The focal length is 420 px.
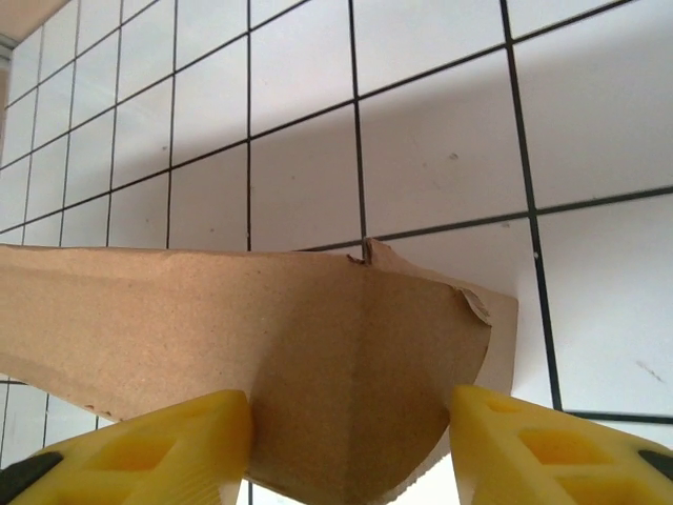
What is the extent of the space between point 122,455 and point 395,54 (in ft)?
0.90

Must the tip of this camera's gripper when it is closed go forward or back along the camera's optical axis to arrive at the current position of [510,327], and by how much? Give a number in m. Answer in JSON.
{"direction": "forward", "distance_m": 0.109}

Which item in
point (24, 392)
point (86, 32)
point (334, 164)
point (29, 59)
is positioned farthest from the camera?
point (29, 59)

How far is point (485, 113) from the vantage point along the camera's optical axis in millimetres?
236

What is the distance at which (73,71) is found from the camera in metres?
0.53

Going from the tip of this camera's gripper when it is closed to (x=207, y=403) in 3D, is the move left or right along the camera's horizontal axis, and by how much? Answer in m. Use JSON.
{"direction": "left", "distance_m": 0.027}

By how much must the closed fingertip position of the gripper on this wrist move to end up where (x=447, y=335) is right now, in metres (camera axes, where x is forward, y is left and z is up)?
(0.005, -0.024, 0.016)

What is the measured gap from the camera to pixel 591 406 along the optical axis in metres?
0.19

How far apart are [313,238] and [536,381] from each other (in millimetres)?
161

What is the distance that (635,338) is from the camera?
0.18 metres

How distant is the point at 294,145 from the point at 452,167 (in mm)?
123

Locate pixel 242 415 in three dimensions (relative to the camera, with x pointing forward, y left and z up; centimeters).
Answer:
(9.0, 2.0, -3.4)

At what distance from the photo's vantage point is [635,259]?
18.9 cm

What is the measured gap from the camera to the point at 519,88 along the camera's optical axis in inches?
8.96

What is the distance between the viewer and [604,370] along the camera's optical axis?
189mm

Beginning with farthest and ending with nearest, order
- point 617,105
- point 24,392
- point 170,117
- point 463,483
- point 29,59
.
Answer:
1. point 29,59
2. point 24,392
3. point 170,117
4. point 617,105
5. point 463,483

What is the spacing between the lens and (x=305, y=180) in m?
0.30

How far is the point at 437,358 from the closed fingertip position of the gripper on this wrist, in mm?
24

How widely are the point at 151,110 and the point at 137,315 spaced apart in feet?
1.19

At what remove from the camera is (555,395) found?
19.8 cm

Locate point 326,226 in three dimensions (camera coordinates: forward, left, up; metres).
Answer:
(0.284, 0.007, 0.021)

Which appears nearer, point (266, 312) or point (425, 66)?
point (266, 312)

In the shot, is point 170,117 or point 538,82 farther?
point 170,117

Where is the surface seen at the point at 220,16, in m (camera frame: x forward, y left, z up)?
(0.379, 0.107, 0.221)

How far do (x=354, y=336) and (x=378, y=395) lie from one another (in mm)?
13

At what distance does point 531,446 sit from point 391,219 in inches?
7.76

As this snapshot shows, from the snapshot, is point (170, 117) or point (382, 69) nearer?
point (382, 69)
